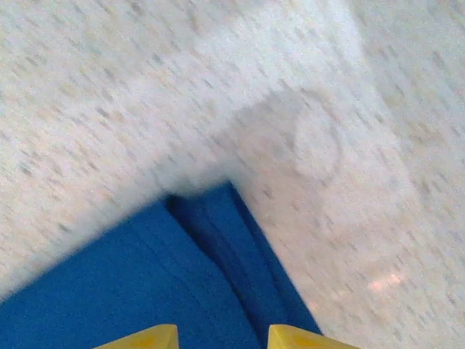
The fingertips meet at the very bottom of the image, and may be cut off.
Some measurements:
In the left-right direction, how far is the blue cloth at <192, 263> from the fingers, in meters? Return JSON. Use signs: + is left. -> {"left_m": 0.013}
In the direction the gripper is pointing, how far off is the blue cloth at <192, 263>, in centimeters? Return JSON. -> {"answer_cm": 6.3}
